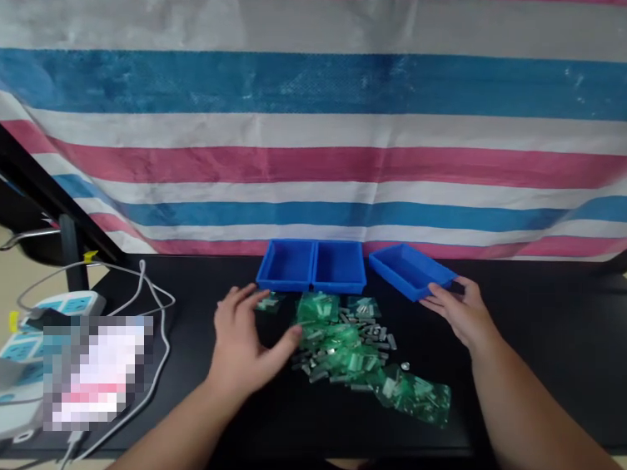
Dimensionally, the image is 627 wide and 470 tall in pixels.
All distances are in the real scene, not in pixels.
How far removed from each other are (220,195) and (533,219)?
22.96 inches

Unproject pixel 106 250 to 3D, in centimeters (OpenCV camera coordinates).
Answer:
(-42.4, 4.3, 56.5)

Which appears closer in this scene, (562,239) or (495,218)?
(495,218)

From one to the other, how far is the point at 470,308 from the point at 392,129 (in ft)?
1.187

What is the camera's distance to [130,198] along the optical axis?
18.28 inches

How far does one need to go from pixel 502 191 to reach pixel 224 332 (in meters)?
0.510

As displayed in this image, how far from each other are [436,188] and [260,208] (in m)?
0.313

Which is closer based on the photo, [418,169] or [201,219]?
[418,169]

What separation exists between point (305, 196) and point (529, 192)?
38.0cm

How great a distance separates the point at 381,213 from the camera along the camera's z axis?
48.4 cm

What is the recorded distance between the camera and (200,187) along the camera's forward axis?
0.438 metres

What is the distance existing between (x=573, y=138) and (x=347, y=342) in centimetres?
50.0

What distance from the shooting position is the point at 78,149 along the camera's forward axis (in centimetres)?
39.9

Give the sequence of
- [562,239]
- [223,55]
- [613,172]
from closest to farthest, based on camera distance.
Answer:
[223,55]
[613,172]
[562,239]

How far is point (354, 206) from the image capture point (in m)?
0.472

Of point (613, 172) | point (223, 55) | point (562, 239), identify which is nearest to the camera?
point (223, 55)

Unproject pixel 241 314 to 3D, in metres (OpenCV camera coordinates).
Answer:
(-0.089, 0.133, 0.334)

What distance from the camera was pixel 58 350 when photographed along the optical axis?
0.408 m

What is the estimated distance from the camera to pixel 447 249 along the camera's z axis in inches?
23.39

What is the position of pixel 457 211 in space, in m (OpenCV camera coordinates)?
(0.260, -0.057, 0.452)

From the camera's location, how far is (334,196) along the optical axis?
44.9cm

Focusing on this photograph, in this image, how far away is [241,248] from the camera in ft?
1.953

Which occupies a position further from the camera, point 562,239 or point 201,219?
point 562,239
